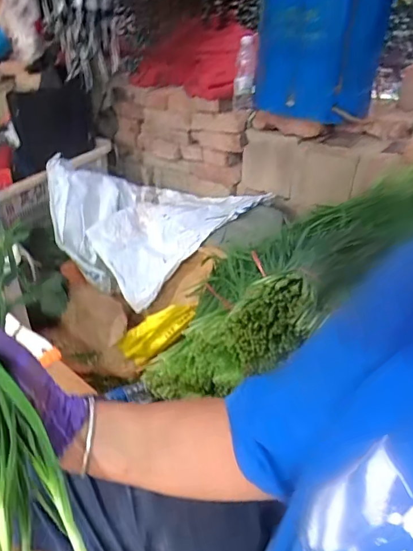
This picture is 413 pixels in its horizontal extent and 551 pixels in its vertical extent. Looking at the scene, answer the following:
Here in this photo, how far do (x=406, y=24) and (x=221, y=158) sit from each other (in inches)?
27.61

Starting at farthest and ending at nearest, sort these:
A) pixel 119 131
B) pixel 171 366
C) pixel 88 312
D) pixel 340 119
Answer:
pixel 119 131, pixel 340 119, pixel 88 312, pixel 171 366

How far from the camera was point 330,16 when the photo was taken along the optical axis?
128.9 cm

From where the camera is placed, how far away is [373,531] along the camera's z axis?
215 millimetres

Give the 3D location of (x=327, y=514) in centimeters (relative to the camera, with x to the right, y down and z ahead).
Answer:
(6.8, 13.5, 24.0)

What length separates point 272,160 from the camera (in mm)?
1538

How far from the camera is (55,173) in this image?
1.54 metres

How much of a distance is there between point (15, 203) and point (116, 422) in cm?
140.5

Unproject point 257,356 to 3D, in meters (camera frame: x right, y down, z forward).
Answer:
(0.081, 0.134, 0.713)

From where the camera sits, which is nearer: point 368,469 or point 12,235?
point 368,469

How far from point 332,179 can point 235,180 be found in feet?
1.11

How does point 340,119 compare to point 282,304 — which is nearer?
point 282,304

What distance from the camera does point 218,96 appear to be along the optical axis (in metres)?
1.74

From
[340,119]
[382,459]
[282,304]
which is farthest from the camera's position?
[340,119]

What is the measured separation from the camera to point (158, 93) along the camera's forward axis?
1.84 meters

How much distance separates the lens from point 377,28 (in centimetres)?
132.8

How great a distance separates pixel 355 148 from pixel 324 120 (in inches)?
5.13

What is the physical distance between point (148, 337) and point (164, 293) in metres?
0.27

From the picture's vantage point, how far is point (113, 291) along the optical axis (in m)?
1.43

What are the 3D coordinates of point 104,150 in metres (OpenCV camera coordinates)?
(-0.415, -0.490, 1.784)

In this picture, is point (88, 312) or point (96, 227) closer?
point (88, 312)

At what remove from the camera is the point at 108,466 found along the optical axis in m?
0.33

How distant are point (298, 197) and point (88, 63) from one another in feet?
2.85
